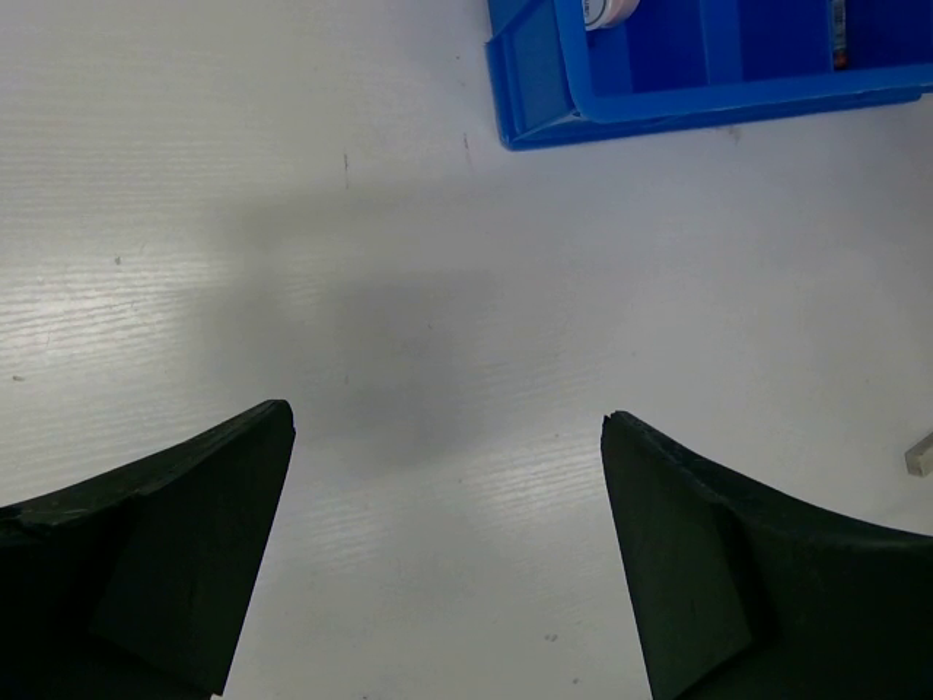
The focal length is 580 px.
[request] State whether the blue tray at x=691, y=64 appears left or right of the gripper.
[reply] right
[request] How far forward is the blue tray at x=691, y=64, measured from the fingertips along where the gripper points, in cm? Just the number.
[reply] 21.2
